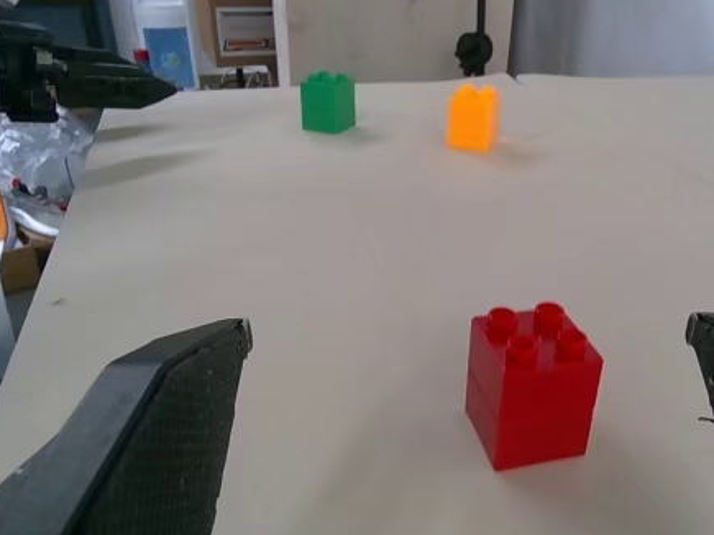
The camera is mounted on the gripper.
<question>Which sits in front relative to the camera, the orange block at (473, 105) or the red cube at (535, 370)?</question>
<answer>The red cube</answer>
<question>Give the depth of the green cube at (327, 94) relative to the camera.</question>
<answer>~496 millimeters</answer>
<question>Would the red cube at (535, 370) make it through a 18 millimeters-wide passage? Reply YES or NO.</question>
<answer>NO</answer>
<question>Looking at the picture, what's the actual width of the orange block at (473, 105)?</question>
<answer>~37 millimeters</answer>
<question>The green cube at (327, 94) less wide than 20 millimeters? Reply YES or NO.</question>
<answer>NO</answer>
